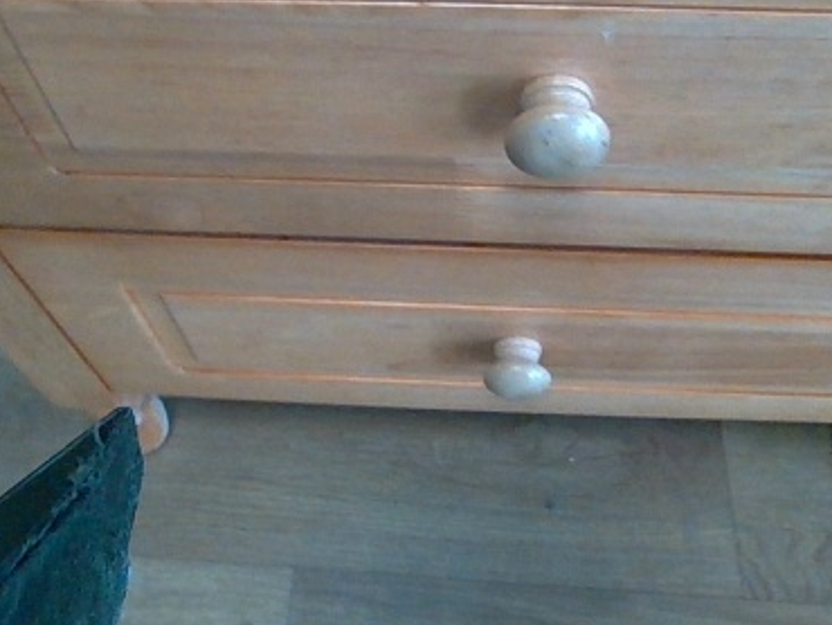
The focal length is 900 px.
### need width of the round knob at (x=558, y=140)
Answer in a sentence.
The estimated width of the round knob at (x=558, y=140) is 2.2 cm.

